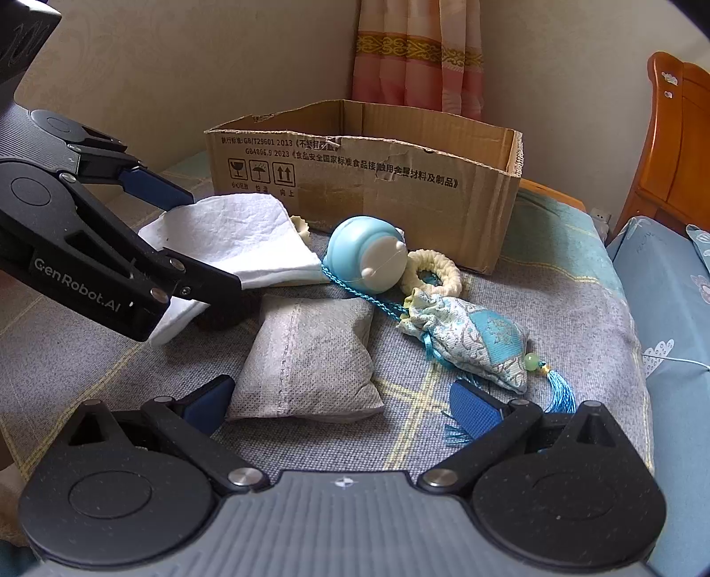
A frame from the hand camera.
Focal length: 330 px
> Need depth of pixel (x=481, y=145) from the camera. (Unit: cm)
about 37.0 cm
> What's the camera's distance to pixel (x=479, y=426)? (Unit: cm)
about 10.5 cm
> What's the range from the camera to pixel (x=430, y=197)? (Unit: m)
about 0.202 m
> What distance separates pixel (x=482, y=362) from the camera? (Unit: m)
about 0.151 m
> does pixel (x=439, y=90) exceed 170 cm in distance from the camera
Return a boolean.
false
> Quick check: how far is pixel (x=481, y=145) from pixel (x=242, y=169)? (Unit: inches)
about 12.0 in
